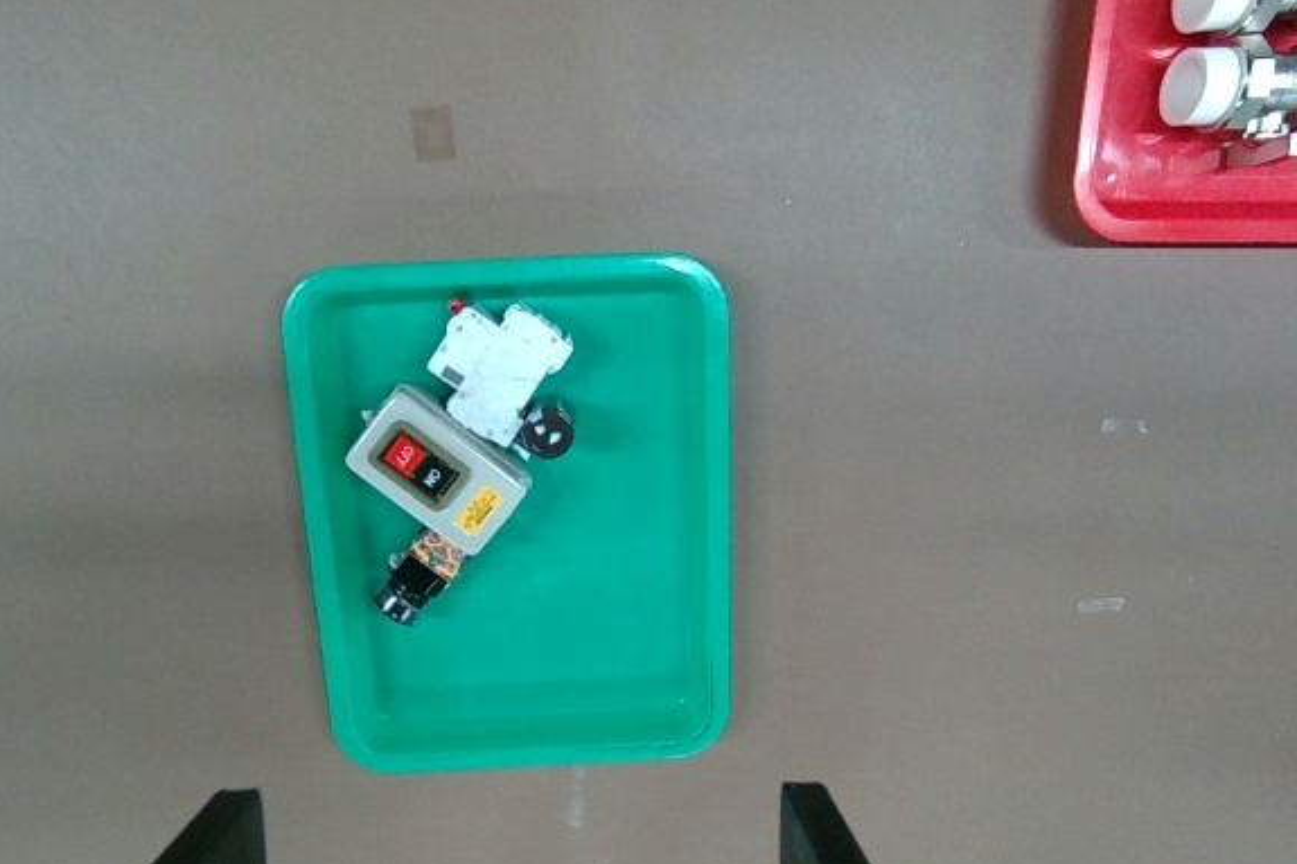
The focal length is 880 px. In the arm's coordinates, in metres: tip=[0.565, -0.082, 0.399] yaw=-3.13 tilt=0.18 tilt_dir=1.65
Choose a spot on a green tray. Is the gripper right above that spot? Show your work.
Green tray: at (578, 641)
Spot straight below the gripper: (556, 415)
Gap right in the image ≈ 0.010 m
Gap up in the image ≈ -0.167 m
Image right, in the arm's axes = (cos(yaw), sin(yaw)) = (cos(-3.13), sin(-3.13)) = (-1.000, -0.012)
Image up, in the arm's axes = (-sin(yaw), cos(yaw)) = (0.012, -1.000)
Move = gap right × image right + gap up × image up = 0.010 × (-1.000, -0.012) + (-0.167) × (0.012, -1.000) = (-0.012, 0.167) m
New position = tip + move = (0.565, -0.082) + (-0.012, 0.167) = (0.553, 0.085) m
Length of the move = √((-0.012)² + 0.167²) = 0.167 m
Lined up (within 0.02 m)? 0.167 ≥ 0.02, so no
